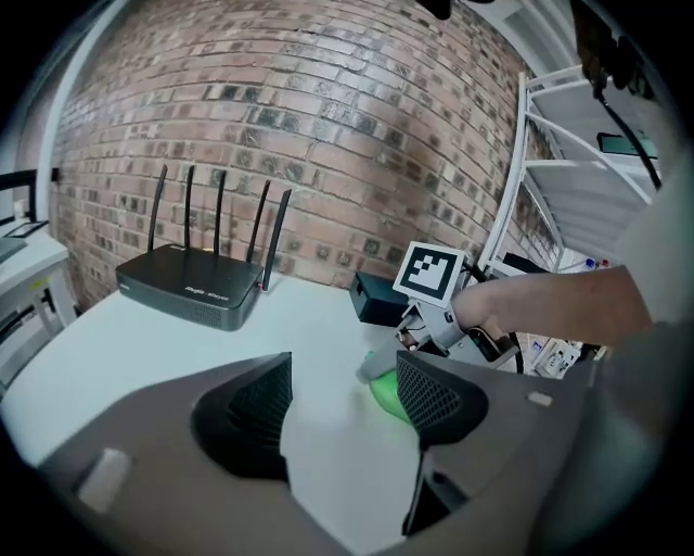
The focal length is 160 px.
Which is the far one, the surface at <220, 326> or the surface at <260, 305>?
the surface at <260, 305>
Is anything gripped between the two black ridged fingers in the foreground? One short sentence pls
No, the gap between the fingers is empty.
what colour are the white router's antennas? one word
Black, though the router itself isn't white.
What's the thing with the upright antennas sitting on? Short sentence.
The router is on the white table.
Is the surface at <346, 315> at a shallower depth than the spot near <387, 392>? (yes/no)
no
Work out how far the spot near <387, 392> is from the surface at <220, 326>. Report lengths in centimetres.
24.7 centimetres
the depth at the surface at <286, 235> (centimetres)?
40.4 centimetres
